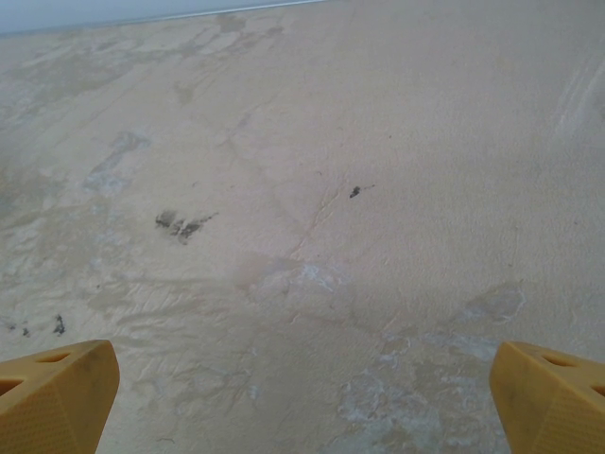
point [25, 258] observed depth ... 8.1 inches
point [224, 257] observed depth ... 7.4 inches
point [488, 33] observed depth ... 11.2 inches
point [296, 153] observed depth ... 9.0 inches
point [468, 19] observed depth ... 11.9 inches
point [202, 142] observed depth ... 9.8 inches
